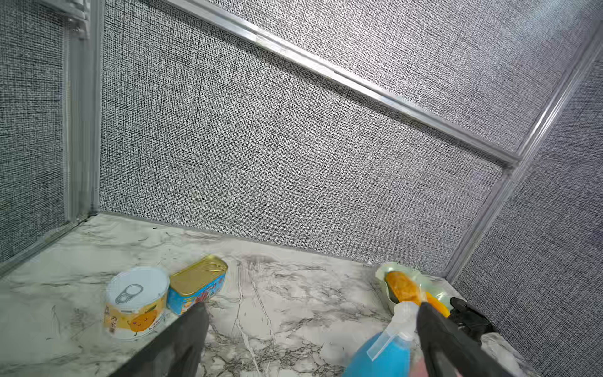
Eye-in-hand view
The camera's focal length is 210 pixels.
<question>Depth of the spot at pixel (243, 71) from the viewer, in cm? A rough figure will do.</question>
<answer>48 centimetres.</answer>
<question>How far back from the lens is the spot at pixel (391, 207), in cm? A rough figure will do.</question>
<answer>70 centimetres.</answer>
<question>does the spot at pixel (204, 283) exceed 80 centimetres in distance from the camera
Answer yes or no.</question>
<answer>No.</answer>
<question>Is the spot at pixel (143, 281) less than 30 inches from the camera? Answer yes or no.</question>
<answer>Yes.</answer>
